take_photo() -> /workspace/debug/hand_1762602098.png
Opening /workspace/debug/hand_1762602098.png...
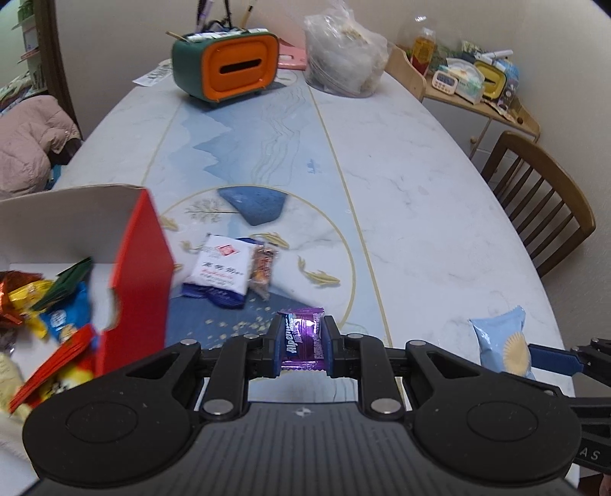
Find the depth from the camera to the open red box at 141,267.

~0.192 m

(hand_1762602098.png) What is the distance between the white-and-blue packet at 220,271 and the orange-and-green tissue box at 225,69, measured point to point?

~0.412 m

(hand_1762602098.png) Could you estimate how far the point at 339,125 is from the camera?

~0.500 m

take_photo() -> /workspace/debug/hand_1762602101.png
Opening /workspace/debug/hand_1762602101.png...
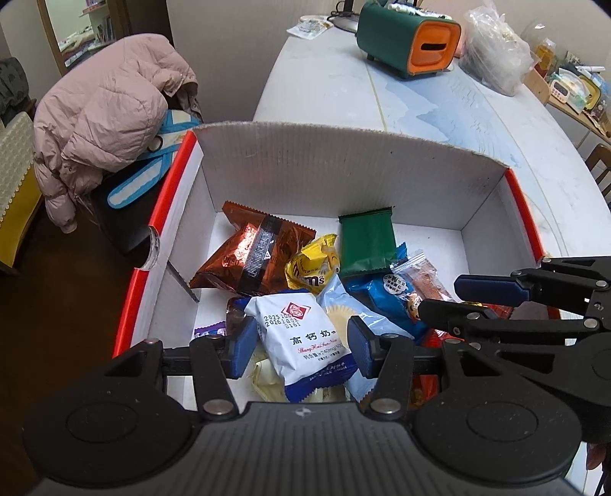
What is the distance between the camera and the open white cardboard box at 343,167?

~0.229 m

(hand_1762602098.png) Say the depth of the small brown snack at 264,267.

~0.282 m

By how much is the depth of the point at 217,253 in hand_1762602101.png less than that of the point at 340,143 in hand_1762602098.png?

0.256 m

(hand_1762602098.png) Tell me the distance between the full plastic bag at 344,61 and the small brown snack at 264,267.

~0.523 m

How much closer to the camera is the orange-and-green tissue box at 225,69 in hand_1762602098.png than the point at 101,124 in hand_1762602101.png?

0.082 m

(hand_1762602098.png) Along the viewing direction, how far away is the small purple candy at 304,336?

~0.143 m

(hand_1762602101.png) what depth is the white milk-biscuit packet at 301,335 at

~0.167 m

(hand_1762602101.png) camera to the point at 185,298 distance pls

~0.208 m

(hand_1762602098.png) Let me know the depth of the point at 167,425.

~0.051 m

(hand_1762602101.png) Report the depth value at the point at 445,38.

~0.407 m

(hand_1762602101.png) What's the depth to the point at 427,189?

~0.240 m

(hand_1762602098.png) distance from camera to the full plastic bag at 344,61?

~0.528 m

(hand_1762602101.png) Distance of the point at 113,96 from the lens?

~0.531 m

